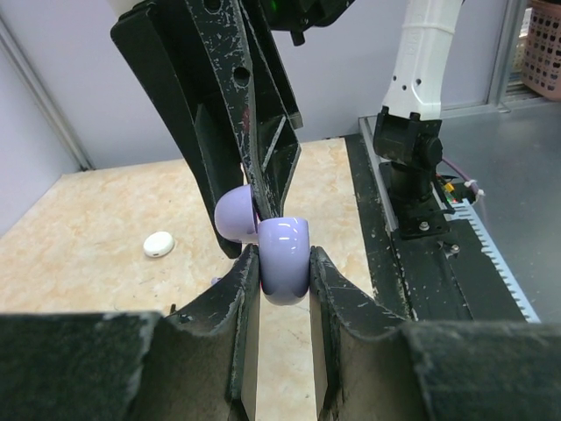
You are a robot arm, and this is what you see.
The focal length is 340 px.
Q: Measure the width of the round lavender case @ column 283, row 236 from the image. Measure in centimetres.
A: 1.9 cm.
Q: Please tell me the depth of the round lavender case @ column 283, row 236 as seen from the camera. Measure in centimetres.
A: 12.7 cm.
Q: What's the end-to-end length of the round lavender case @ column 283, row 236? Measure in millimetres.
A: 34 mm.
